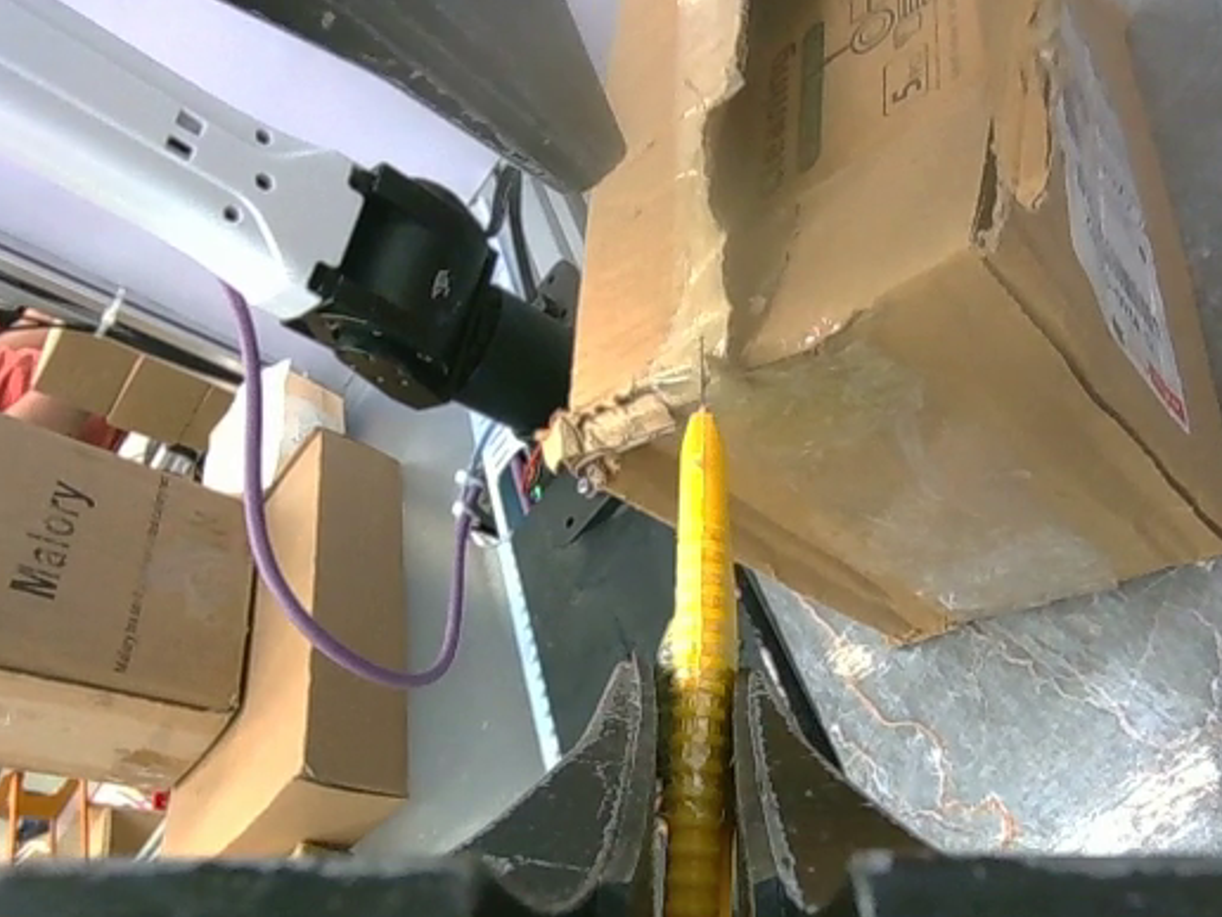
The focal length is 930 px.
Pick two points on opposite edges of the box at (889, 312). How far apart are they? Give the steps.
Real size ~ 16.5 cm
Edge pixels: (579, 312), (1194, 312)
Apparent size = 1194 - 579 = 615 px
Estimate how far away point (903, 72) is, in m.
0.192
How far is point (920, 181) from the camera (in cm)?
16.9
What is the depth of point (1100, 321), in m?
0.186
